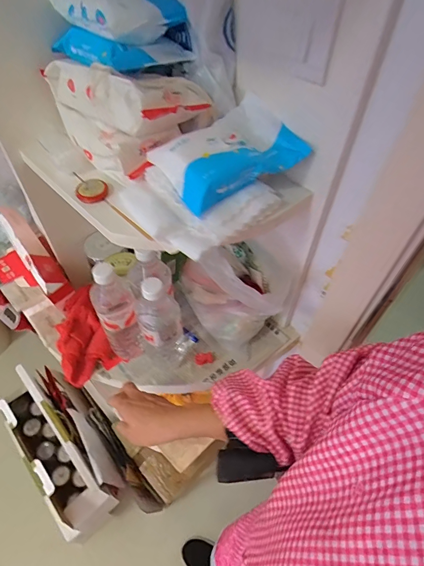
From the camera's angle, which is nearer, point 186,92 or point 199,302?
point 186,92

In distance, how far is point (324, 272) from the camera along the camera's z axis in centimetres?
55.1

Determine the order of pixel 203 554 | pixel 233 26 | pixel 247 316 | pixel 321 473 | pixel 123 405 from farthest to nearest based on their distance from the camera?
pixel 203 554, pixel 247 316, pixel 123 405, pixel 233 26, pixel 321 473

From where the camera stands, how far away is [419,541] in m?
0.17

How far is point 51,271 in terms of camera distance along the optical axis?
0.66 m

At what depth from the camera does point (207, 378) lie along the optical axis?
25.08 inches

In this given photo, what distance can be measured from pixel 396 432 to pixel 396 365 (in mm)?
42

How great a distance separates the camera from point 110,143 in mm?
414

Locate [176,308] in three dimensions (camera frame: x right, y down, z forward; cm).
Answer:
(-5.4, 3.9, 53.5)

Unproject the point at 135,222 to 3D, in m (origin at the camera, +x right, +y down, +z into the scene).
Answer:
(-0.090, -0.071, 0.411)

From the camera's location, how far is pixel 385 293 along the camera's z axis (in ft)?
1.78

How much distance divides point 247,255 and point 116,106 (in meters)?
0.32

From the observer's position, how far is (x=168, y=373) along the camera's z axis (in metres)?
0.64

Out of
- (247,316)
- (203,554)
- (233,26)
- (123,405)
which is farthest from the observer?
(203,554)

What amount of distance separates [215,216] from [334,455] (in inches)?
10.12

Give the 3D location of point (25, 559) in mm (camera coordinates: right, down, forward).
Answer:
(-727, 1075, 1358)

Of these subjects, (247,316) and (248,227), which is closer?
(248,227)

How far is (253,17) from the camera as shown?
1.225ft

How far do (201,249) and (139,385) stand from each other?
0.36m

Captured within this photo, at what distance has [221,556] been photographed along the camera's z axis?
2.273 feet

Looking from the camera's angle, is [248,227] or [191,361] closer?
[248,227]

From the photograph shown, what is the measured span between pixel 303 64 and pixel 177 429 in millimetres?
446

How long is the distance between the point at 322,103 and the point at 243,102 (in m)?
0.11
